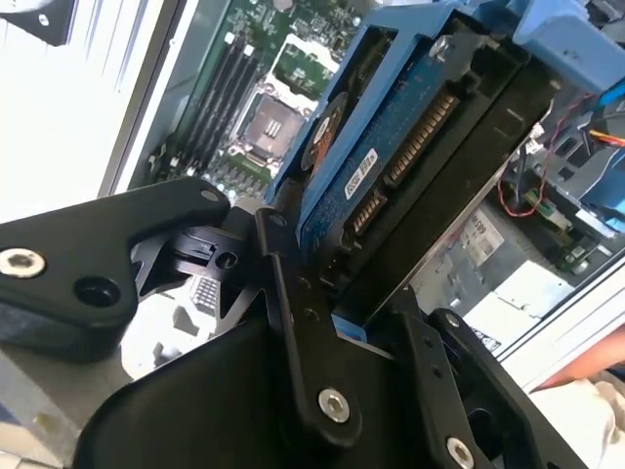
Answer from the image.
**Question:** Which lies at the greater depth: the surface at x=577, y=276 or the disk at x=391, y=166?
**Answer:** The surface at x=577, y=276 is further.

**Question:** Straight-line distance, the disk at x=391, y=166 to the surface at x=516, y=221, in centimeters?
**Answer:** The distance is about 40.5 cm.

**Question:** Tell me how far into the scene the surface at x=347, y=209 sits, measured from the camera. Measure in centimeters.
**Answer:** Somewhere near 10.3 cm.

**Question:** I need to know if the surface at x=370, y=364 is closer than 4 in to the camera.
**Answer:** Yes

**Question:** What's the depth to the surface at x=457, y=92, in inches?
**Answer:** About 3.2 in from the camera.

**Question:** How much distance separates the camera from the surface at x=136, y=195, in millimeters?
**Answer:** Estimated at 89 mm.

